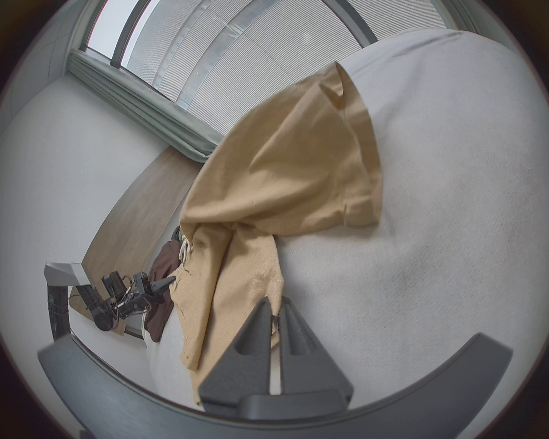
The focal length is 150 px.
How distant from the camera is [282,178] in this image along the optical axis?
13.0 centimetres

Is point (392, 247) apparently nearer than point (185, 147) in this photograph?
Yes

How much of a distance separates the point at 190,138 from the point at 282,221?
1347 millimetres

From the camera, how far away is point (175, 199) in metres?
1.01

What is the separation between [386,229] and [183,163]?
57.98 inches

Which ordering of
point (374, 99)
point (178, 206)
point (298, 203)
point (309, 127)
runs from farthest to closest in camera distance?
point (178, 206) > point (374, 99) > point (298, 203) > point (309, 127)

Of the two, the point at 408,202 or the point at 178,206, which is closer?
the point at 408,202

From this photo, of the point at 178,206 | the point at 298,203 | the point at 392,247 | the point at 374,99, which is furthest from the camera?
the point at 178,206

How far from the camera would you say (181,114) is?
3.021 ft

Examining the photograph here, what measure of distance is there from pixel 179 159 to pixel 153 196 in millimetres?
433

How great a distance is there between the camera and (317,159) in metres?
0.11

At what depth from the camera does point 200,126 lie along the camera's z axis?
1028 millimetres

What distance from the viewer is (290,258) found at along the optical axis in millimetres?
130

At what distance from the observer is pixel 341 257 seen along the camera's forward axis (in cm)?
9.6

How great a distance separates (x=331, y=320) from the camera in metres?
0.08

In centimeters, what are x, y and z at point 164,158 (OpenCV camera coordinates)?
(-93.4, -52.0, 102.9)

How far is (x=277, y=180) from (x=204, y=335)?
20.3 centimetres

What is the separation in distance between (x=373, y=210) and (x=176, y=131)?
145.2 centimetres

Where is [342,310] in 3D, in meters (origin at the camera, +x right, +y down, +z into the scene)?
(0.042, 0.056, 0.078)

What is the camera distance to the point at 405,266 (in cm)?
6.3

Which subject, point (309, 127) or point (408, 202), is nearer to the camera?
point (408, 202)

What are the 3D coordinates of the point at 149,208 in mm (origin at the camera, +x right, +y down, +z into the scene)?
(-881, -77, 853)

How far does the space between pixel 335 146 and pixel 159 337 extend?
0.55 metres
